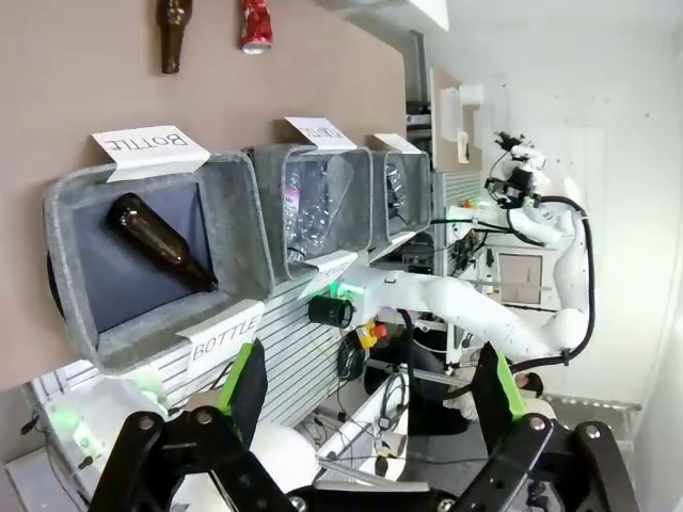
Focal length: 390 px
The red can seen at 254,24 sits 55.4 cm from the camera.
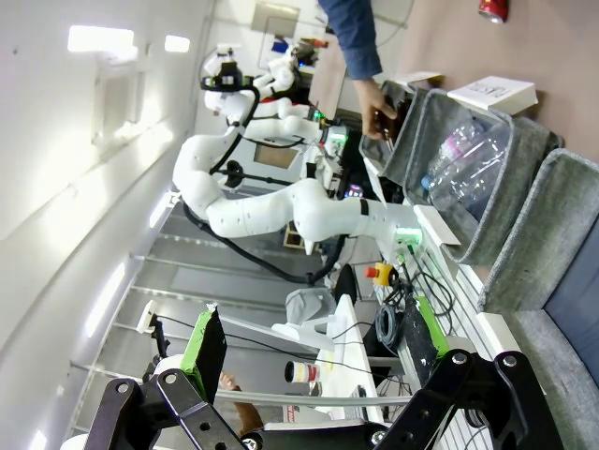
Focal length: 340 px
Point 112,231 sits 314.2 cm from the camera.
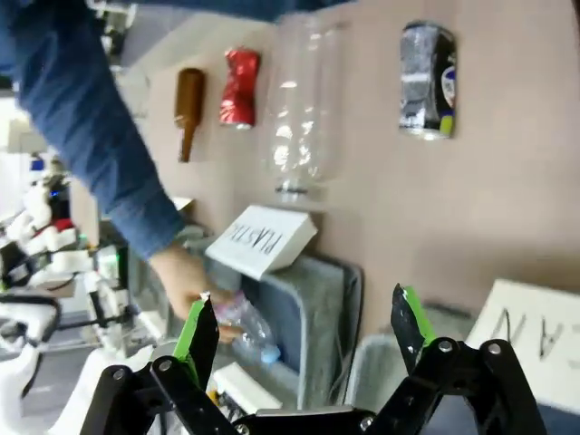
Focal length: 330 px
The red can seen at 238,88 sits 48.5 cm from the camera.
